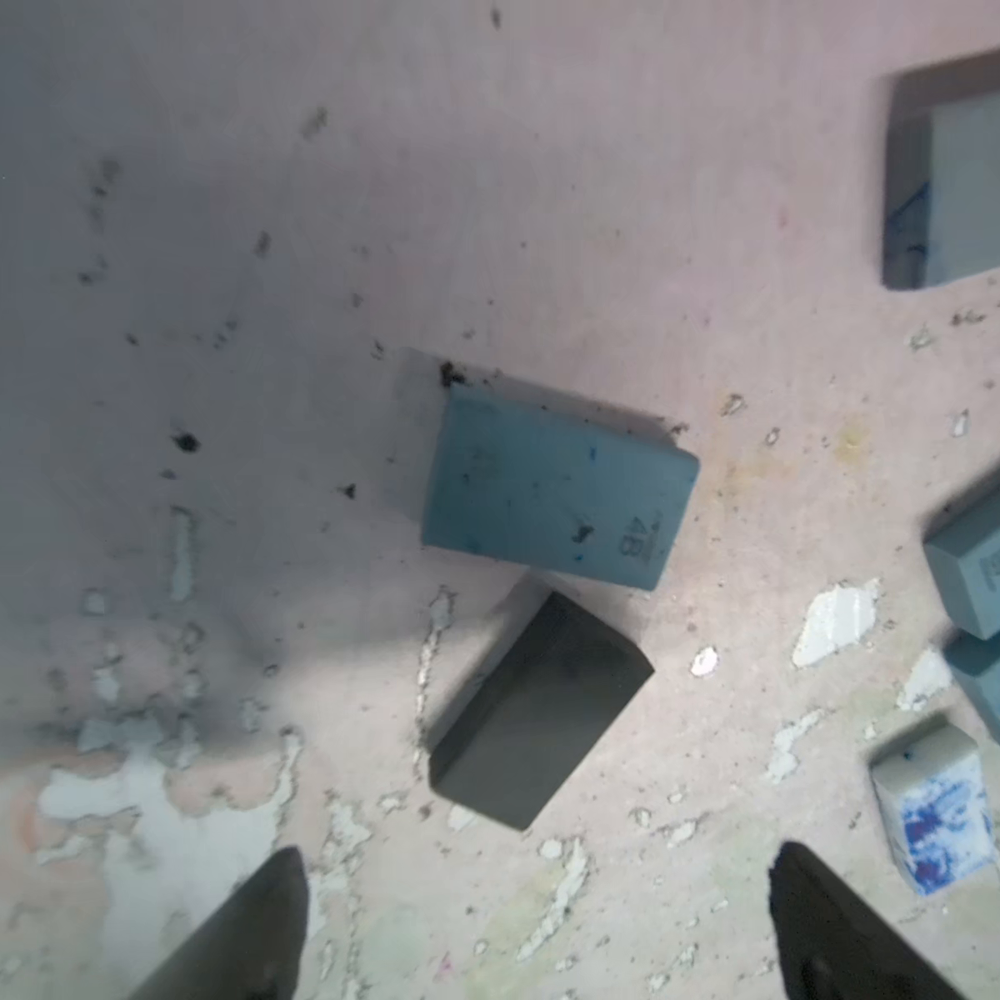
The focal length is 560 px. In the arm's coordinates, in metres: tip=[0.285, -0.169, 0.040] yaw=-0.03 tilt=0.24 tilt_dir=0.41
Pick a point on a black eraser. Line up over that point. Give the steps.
Black eraser: pixel (536, 709)
Where the gripper would land: (520, 778)
Gap right in the image: about 0.004 m
Gap up in the image: about 0.014 m
Image right, in the arm's axes = (cos(yaw), sin(yaw)) = (cos(-0.03), sin(-0.03)) = (1.000, -0.030)
Image up, in the arm's axes = (-sin(yaw), cos(yaw)) = (0.030, 1.000)
Move = gap right * image right + gap up * image up = 0.004 * (1.000, -0.030) + 0.014 * (0.030, 1.000) = (0.004, 0.014) m
New position = tip + move = (0.285, -0.169) + (0.004, 0.014) = (0.289, -0.155) m
Distance to move = sqrt(0.004^2 + 0.014^2) = 0.015 m
Lined up already (within 0.02 m)? 0.015 < 0.02, so yes
